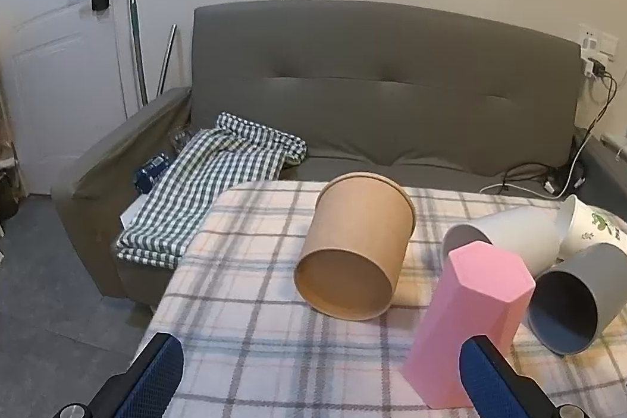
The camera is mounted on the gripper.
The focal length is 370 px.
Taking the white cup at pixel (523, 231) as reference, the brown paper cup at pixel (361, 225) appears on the left side in the photo.
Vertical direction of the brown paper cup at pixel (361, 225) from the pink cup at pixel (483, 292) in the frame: up
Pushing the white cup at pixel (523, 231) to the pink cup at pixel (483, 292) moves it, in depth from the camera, closer
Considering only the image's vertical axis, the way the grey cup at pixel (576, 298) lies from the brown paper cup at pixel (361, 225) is down.
